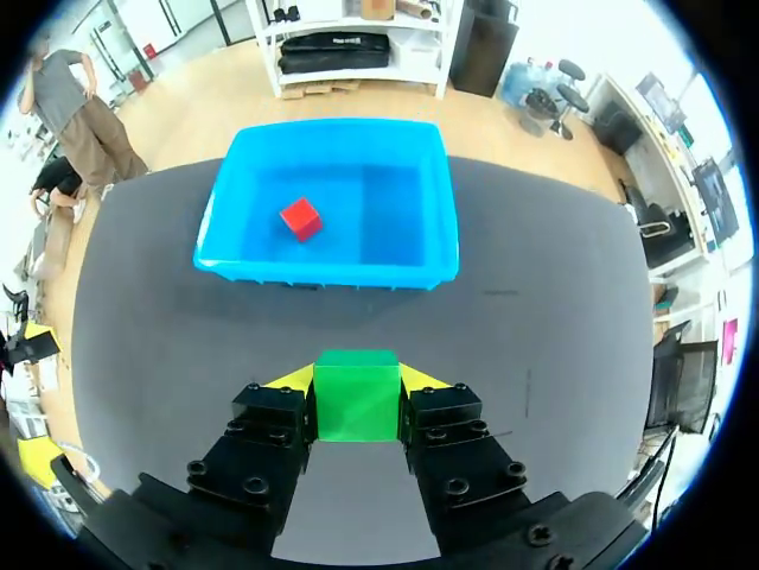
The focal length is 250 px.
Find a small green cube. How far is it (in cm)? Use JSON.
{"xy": [357, 398], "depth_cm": 9.2}
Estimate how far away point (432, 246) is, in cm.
23.6
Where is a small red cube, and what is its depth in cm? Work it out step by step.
Position in the image: (299, 216)
Opposite edges: (290, 228), (316, 209)
Apparent size = √((316 − 290)² + (228 − 209)²) = 32 px
True size ≈ 3.1 cm
Depth = focal length × true size ÷ apparent size = 250 × 3.1 ÷ 32 = 24.2 cm
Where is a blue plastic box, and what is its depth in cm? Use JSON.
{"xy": [326, 267], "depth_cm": 18.3}
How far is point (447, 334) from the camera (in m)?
0.239
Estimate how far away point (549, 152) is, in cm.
121.7
